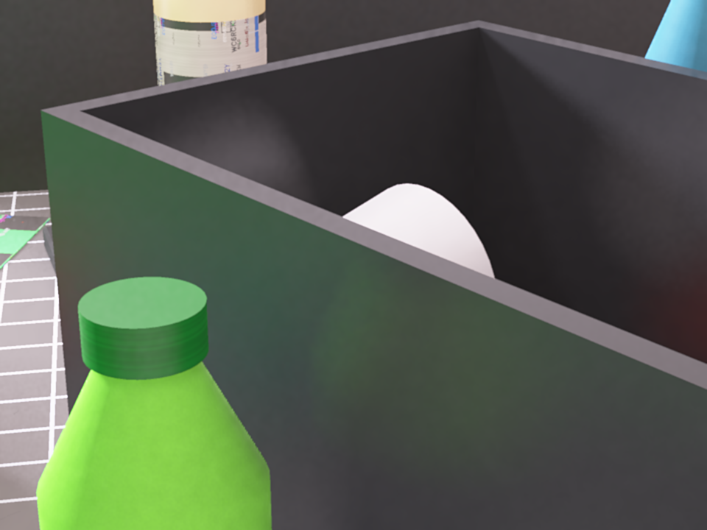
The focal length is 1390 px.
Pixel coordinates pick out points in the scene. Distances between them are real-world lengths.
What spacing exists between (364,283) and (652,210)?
8.03 inches

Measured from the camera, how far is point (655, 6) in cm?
103.7

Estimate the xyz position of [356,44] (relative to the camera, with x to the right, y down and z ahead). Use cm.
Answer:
(0.2, -16.0, 100.6)

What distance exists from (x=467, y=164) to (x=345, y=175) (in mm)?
67

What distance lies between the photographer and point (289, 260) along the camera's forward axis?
36.0cm

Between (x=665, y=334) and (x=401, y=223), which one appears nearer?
(x=401, y=223)

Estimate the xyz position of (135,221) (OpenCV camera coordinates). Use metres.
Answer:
(-0.065, -0.013, 0.416)

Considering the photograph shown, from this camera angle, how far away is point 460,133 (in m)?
0.565

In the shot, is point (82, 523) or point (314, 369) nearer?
point (82, 523)

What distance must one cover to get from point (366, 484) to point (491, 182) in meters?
0.236

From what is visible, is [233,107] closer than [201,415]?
No

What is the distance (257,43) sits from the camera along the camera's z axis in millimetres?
820

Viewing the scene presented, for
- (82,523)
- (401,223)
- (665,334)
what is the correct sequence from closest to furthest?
(82,523) < (401,223) < (665,334)

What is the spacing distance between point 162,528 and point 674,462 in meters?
0.119

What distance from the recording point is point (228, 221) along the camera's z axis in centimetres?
37.7

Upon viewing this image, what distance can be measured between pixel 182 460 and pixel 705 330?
0.818ft

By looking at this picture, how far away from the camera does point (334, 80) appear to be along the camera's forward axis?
1.678ft

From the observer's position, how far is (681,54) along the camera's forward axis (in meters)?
0.562

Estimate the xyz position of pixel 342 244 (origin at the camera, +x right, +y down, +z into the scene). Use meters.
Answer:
(-0.003, -0.005, 0.341)

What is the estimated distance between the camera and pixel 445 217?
18.71 inches

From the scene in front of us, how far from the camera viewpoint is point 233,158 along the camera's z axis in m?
0.491

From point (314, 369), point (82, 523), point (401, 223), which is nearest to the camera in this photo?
point (82, 523)

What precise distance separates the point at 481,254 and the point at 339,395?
13.1 cm
